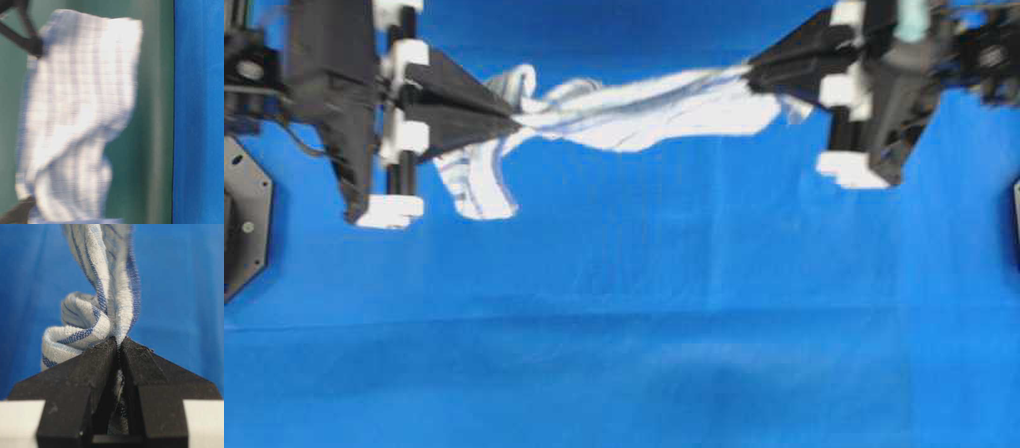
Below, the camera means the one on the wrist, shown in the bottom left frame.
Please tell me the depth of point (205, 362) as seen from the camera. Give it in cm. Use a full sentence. The range from the camera to point (205, 362) is 11.5 centimetres.
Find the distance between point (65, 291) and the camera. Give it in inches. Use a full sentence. The range from the camera to point (65, 291) is 19.3 inches.
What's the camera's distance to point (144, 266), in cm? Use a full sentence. The camera is separated from point (144, 266) by 51.1 centimetres.
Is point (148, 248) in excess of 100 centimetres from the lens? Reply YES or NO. NO
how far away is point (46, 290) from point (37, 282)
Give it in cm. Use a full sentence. Taking depth into account, point (37, 282) and point (46, 290) are 2.4 centimetres apart.
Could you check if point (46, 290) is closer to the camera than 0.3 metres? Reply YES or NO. NO
